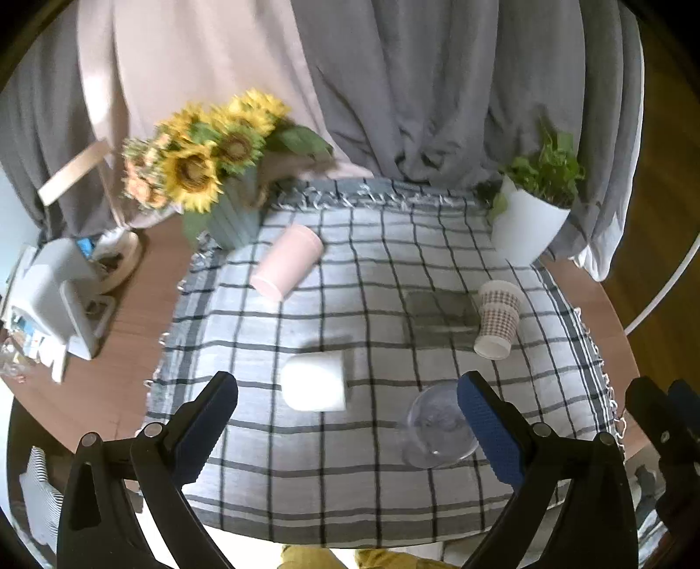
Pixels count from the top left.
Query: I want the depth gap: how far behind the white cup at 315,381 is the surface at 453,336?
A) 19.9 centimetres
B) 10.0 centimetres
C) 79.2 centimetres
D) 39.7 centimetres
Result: B
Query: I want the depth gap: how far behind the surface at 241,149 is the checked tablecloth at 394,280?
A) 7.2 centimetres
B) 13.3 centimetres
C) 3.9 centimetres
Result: B
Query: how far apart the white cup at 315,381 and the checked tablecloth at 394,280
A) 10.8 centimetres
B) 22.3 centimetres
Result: B
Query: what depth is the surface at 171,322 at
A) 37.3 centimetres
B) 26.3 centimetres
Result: A
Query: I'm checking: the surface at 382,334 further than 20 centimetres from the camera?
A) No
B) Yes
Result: B
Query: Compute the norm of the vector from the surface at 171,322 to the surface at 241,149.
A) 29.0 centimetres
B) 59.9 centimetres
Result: A
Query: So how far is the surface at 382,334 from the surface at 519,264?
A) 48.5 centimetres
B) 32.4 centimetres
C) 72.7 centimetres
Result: B
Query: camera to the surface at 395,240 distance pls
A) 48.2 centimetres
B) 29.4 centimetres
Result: A
